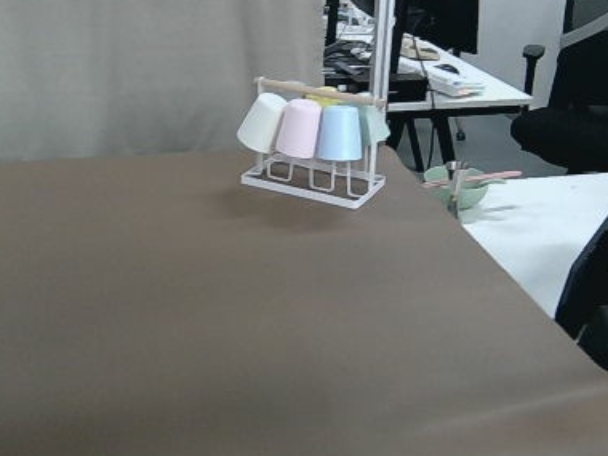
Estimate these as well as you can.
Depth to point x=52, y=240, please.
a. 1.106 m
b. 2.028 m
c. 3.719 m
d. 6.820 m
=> a. 1.106 m
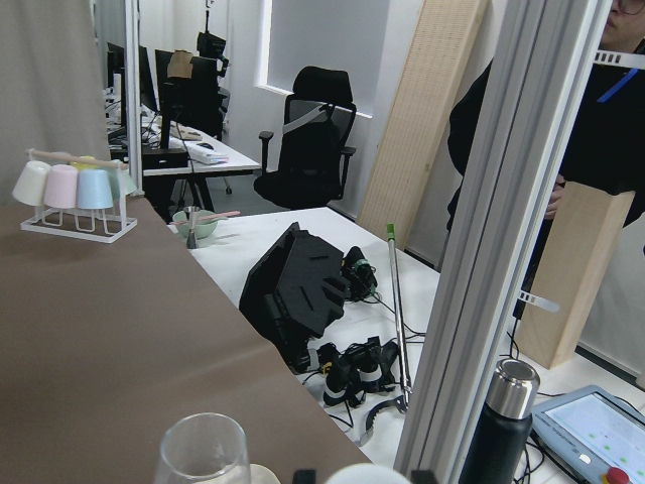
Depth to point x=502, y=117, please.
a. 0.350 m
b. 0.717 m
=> a. 0.350 m
